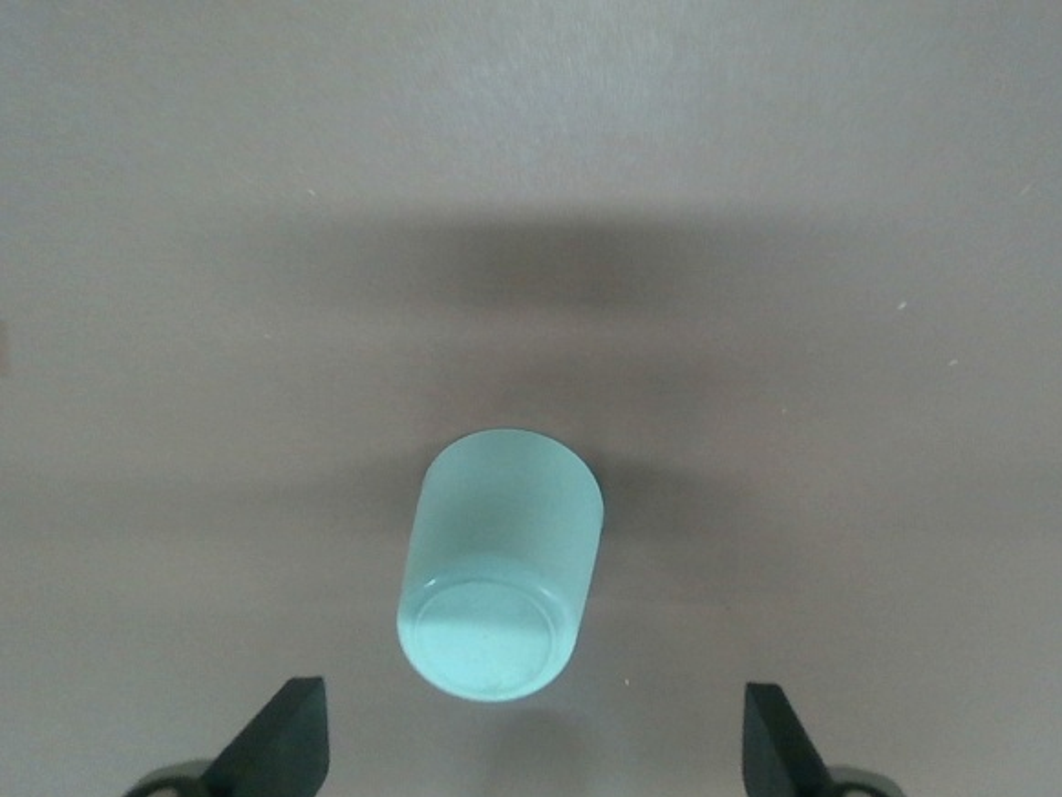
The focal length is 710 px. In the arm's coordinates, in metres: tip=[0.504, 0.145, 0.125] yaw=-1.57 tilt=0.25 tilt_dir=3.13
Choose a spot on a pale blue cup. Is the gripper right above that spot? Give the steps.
Pale blue cup: at (505, 534)
Going straight down, the gripper lands at: (552, 568)
Offset right in the picture ~ -0.015 m
Offset up in the picture ~ 0.008 m
Picture right, in the arm's axes = (cos(yaw), sin(yaw)) = (cos(-1.57), sin(-1.57)) = (0.001, -1.000)
Picture up, in the arm's axes = (-sin(yaw), cos(yaw)) = (1.000, 0.001)
Move = offset right * picture right + offset up * picture up = -0.015 * (0.001, -1.000) + 0.008 * (1.000, 0.001) = (0.008, 0.015) m
Goal = tip + move = (0.504, 0.145) + (0.008, 0.015) = (0.512, 0.160) m
Length of the move = sqrt(0.008**2 + 0.015**2) = 0.017 m
Lined up (within 0.02 m)? 0.017 < 0.02, so yes
